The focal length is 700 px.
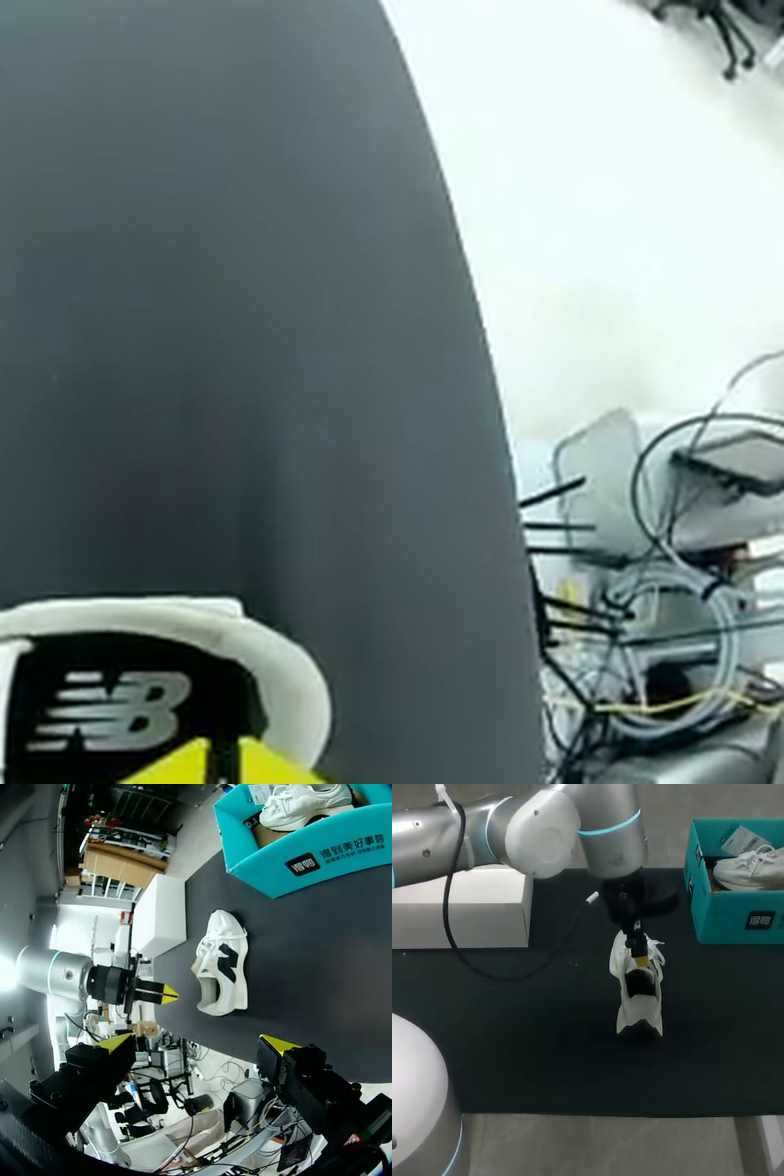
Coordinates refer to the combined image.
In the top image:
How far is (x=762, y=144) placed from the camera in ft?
8.257

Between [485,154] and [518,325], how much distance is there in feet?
1.599

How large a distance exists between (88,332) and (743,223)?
7.598 feet

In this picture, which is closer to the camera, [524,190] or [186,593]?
[186,593]

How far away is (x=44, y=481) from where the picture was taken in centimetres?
26.4

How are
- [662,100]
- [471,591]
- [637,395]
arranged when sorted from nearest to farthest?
[471,591] < [637,395] < [662,100]

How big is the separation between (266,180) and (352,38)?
6.81 inches

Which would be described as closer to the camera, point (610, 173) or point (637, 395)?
point (637, 395)

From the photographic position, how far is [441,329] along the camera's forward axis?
37.9cm

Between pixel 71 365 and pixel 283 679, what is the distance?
0.178m

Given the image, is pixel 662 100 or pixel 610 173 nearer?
pixel 610 173

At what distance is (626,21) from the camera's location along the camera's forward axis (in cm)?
245.9

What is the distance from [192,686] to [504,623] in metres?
0.167

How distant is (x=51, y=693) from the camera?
0.650 feet

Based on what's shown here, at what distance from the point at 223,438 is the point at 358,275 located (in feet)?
0.397

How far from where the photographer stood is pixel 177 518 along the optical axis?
11.09 inches

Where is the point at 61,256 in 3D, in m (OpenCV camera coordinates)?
(-0.156, -0.070, 0.308)

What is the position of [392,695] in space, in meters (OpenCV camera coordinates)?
(0.004, 0.133, 0.290)

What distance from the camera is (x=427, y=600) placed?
0.315 metres

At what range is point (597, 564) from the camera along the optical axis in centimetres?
109.7

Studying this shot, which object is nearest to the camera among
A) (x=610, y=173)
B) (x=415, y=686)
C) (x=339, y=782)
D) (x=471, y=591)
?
(x=339, y=782)

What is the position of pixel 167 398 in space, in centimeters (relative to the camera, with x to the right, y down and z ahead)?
(-10.0, 0.2, 30.1)

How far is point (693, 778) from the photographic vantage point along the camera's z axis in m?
0.853
